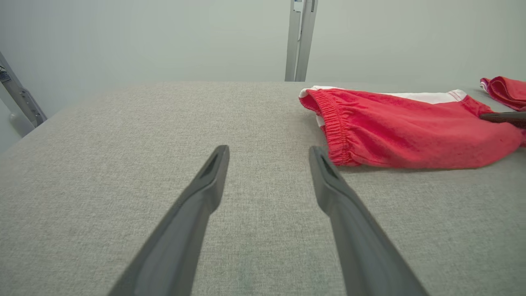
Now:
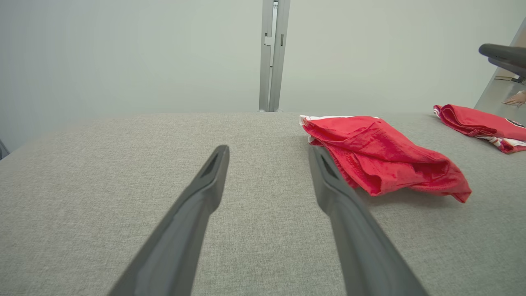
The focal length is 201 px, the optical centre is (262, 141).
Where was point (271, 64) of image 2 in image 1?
[300, 31]
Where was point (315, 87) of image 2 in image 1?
[346, 58]
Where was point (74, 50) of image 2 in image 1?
[103, 19]
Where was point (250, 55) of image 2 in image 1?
[279, 22]
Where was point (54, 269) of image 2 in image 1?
[101, 216]
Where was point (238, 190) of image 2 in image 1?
[273, 152]
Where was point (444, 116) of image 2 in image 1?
[493, 90]
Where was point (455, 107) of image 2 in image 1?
[507, 80]
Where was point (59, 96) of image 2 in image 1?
[91, 66]
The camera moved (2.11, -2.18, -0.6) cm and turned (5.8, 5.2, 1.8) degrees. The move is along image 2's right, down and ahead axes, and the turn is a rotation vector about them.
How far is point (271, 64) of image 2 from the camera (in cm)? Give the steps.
Match in image 1: (300, 31)
Lens distortion: small
Without the rotation = (300, 31) rotated by (-5.8, -5.2, -1.8) degrees = (277, 56)
Disparity in y = 56 − 64 = -8 px, too small to triangulate
Estimated depth ≈ 68.4 cm
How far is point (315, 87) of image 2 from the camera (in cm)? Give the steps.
Match in image 1: (346, 58)
Lens distortion: small
Without the rotation = (346, 58) rotated by (-5.8, -5.2, -1.8) degrees = (321, 81)
Disparity in x = 321 − 315 = 6 px, too small to triangulate
Estimated depth ≈ 74.5 cm
